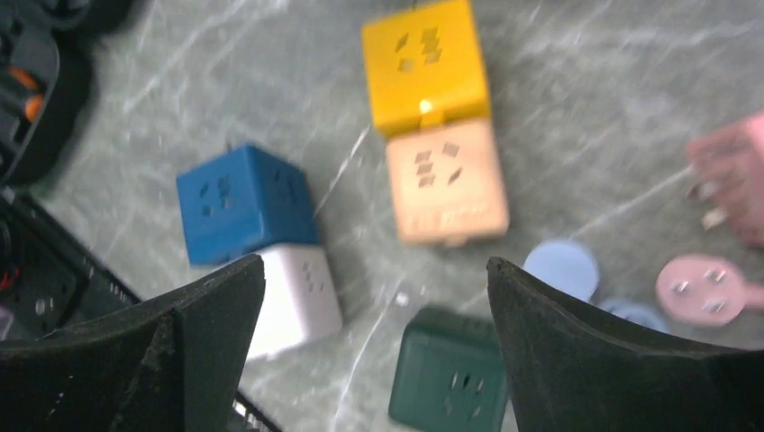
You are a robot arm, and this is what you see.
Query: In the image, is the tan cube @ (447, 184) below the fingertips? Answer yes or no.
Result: no
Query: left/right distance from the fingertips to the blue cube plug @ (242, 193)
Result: left: 78 mm
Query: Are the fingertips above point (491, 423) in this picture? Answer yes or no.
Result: yes
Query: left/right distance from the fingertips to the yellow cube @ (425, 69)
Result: right: 24 mm
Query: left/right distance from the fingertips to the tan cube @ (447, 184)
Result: right: 34 mm
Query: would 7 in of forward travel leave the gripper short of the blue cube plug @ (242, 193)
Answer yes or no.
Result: no
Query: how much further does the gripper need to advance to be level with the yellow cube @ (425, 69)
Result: 98 mm
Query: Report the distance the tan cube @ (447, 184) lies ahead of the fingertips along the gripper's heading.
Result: 55 mm
